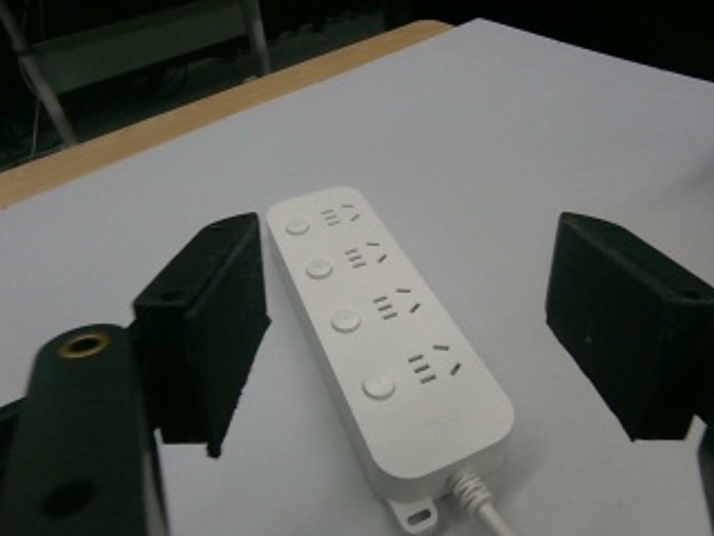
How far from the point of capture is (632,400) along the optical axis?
8.1cm

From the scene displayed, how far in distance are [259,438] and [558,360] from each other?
0.537ft

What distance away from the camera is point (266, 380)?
26.4 cm

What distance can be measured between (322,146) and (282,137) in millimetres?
44

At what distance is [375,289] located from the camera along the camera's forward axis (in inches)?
10.50

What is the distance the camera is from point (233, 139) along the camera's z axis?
45.3 centimetres

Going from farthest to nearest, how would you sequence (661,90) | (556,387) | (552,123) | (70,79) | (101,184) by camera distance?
(70,79) → (661,90) → (552,123) → (101,184) → (556,387)

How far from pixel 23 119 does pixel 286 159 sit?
1.598m

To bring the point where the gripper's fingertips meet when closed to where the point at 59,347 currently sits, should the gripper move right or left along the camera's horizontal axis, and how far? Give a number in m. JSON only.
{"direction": "left", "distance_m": 0.058}

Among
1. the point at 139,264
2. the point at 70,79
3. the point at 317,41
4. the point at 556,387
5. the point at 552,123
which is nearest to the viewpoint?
the point at 556,387

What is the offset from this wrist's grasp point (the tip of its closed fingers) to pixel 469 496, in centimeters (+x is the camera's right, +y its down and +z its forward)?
(3.1, 8.6, 8.2)

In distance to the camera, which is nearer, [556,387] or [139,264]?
[556,387]

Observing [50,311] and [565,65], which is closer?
[50,311]

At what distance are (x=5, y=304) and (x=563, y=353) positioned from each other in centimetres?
34.7

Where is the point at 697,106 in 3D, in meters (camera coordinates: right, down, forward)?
(0.338, -0.161, 0.464)

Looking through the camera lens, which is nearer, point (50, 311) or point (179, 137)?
point (50, 311)

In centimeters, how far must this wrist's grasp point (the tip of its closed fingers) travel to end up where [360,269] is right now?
16.6

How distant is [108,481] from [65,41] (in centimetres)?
177.7

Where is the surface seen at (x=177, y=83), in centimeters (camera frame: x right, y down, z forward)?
(-75.0, -77.3, 204.1)

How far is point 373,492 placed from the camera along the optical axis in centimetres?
21.7

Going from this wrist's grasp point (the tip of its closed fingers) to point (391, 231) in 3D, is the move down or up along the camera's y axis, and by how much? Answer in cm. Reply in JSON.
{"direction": "up", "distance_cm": 3.3}

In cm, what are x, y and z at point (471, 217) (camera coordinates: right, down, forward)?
(8.6, -3.7, 35.6)

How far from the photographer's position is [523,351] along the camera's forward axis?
0.268m

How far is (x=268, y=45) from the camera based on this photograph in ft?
7.290

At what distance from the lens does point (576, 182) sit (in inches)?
15.09

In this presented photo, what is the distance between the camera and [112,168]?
43.2cm
